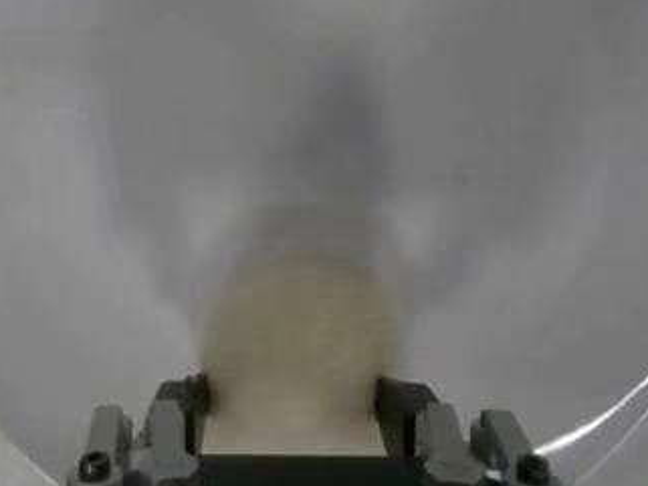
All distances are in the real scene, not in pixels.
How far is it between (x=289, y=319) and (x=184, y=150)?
0.075m

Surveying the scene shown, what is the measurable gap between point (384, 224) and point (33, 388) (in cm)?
15.0

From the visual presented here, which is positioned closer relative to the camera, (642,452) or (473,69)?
(473,69)

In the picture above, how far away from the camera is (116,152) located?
24.2cm

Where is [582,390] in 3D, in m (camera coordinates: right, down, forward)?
(0.105, 0.060, 0.282)

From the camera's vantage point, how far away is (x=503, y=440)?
17.5 cm

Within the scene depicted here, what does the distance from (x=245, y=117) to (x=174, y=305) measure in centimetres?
7.7

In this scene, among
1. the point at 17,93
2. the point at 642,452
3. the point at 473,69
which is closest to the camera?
the point at 17,93

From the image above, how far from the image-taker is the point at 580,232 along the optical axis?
27.4 centimetres

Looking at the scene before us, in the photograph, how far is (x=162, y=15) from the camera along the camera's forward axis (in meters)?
0.239

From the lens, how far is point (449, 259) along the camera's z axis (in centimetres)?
26.7

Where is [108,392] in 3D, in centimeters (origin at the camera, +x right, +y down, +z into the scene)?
(-8.4, 5.8, 25.0)

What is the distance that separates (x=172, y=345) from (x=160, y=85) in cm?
10.0

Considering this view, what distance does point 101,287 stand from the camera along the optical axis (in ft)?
0.810

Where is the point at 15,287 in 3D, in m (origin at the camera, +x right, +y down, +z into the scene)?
(-0.116, 0.017, 0.238)

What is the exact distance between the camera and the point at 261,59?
24.8cm

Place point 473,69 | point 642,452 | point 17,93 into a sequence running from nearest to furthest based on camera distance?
point 17,93, point 473,69, point 642,452

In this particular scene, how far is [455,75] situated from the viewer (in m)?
0.259

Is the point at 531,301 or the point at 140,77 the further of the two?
the point at 531,301

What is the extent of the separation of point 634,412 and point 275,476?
19.1cm

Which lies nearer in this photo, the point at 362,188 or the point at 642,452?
the point at 362,188

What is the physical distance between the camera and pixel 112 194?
0.244 meters

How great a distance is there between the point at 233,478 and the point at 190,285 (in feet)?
0.354
